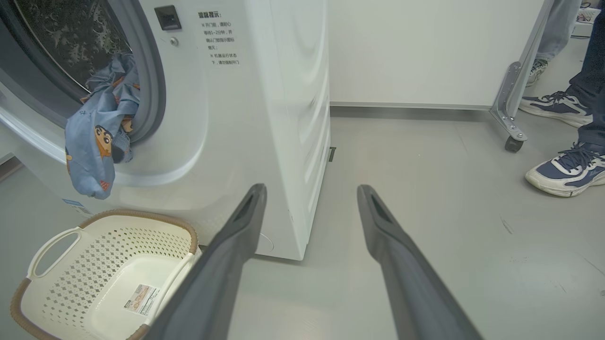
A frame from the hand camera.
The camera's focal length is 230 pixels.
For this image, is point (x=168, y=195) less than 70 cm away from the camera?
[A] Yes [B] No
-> A
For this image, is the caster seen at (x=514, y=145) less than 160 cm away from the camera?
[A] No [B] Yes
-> B
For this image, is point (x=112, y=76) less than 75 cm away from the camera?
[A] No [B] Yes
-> B
